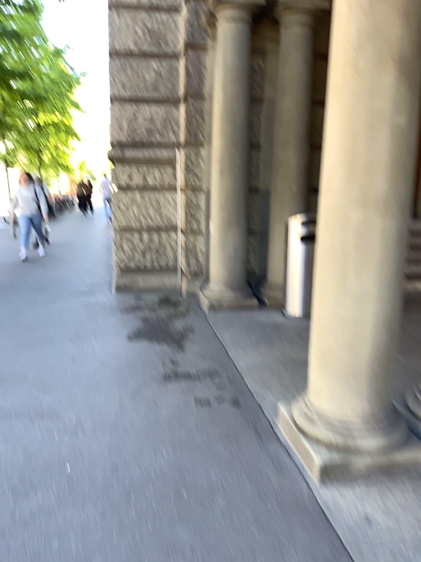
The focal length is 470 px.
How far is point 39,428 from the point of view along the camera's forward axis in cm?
270

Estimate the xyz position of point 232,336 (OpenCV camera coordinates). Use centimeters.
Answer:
(20, 52, 435)

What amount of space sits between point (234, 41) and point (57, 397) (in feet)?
12.3

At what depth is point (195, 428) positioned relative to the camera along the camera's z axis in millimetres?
2705

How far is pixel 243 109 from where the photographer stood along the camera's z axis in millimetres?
4836

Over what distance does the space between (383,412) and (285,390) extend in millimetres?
950

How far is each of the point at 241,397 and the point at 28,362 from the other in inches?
68.1

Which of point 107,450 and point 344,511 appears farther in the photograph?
point 107,450

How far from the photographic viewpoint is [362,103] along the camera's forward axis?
2.00 metres

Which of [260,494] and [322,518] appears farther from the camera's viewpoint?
[260,494]

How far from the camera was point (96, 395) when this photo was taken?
313cm

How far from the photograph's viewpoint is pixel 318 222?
221 centimetres

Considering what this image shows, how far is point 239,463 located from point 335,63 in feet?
6.34

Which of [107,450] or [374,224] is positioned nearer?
[374,224]

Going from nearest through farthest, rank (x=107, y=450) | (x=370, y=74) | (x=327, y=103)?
(x=370, y=74) < (x=327, y=103) < (x=107, y=450)

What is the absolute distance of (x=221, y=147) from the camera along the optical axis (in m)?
4.88

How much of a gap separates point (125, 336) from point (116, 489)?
2.22 m

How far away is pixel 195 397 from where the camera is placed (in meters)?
3.10

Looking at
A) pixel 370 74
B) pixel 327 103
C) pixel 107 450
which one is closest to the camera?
pixel 370 74

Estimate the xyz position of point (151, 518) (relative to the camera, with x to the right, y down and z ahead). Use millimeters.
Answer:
(-254, 1007, 1982)

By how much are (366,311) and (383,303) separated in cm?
9

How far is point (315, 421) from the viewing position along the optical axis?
92.0 inches

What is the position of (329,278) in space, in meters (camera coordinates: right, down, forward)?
(0.55, 0.00, 2.20)
